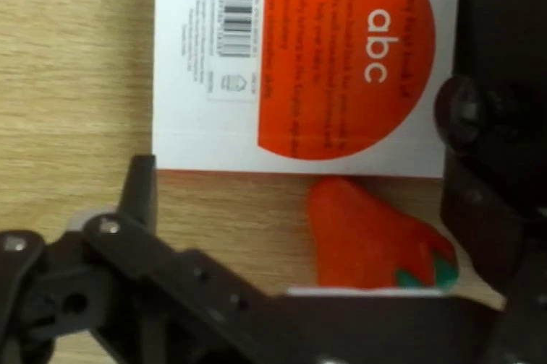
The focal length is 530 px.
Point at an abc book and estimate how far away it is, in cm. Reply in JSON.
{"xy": [311, 35], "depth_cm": 17.6}
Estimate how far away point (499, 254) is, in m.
0.132
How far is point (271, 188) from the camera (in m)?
0.194
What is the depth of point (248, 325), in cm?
8.0
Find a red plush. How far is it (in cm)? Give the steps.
Position in the image: (365, 242)
Edge pixels: (310, 234), (438, 230)
Apparent span = √((438 - 310)² + (234 - 230)²) = 128 px
Real span ≈ 4.0 cm
Depth = focal length · real span / apparent span = 530 · 4.0 / 128 = 16.6 cm
